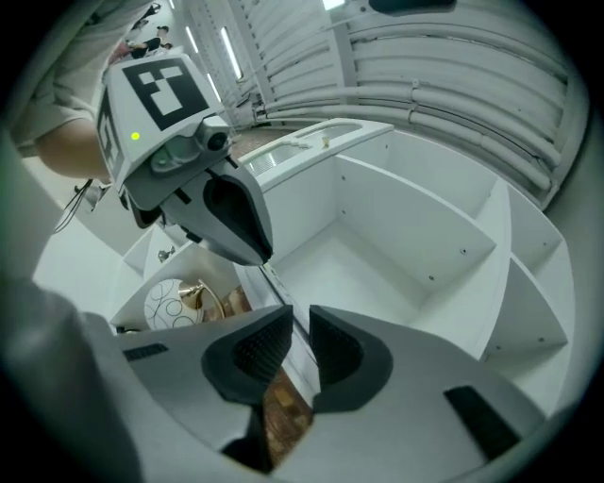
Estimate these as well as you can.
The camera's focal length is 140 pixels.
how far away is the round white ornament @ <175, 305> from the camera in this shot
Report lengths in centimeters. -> 19.8
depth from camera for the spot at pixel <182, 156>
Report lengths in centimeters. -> 7.6
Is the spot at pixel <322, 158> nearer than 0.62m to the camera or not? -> Yes.
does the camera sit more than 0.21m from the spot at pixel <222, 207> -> No.
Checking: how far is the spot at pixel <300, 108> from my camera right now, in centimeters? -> 140.6
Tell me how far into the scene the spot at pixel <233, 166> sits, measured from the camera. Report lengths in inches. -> 4.9
